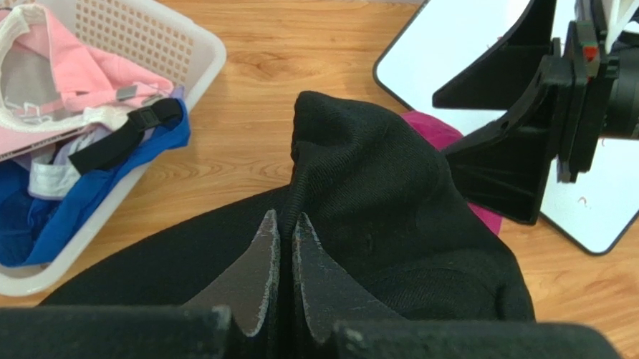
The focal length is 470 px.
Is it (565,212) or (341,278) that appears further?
(565,212)

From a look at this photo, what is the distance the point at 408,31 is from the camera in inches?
25.49

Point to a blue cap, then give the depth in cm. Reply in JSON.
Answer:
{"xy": [29, 213], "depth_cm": 41.0}

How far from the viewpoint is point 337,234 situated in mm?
168

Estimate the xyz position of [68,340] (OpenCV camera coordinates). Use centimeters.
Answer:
(-1.8, 1.1, 3.2)

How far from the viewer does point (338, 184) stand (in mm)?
166

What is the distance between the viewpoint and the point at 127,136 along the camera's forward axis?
390 mm

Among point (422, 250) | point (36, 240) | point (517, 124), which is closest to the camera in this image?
point (422, 250)

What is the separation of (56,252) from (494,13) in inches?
24.21

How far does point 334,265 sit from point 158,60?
54.5 centimetres

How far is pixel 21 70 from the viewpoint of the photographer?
49.4 centimetres

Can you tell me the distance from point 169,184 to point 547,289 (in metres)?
0.501

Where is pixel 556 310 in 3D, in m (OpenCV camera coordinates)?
(0.301, 0.167, 0.616)

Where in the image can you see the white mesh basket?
(180, 31)

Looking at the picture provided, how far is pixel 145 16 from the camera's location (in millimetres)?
540

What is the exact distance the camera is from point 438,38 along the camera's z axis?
2.134ft

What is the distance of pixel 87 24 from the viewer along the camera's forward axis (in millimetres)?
570

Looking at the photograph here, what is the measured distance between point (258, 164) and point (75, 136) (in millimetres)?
224
